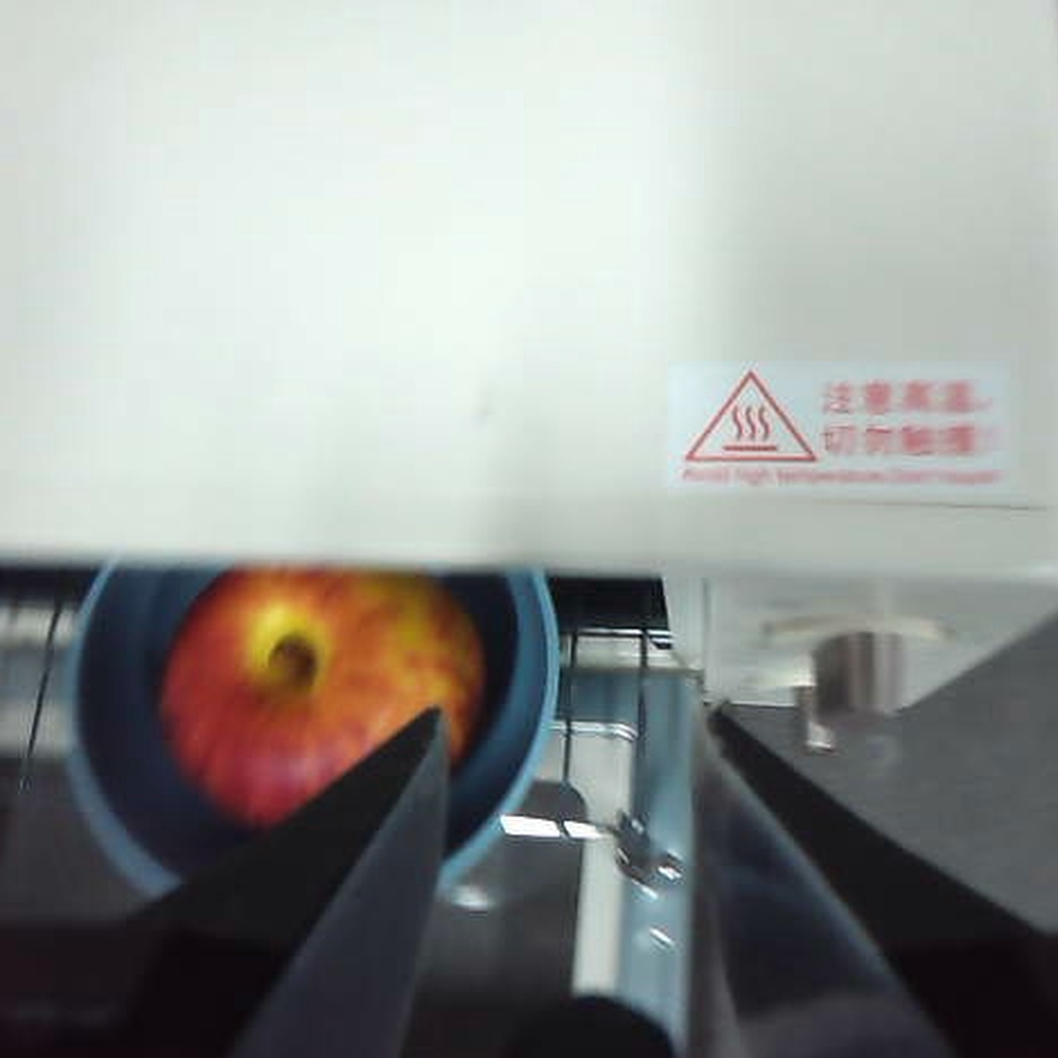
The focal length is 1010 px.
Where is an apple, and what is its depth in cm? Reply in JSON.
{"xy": [301, 666], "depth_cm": 22.8}
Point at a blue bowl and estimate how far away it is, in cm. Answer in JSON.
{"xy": [161, 829], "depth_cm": 23.1}
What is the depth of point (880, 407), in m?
0.167
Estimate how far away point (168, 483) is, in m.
0.179
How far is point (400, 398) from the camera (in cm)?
17.7
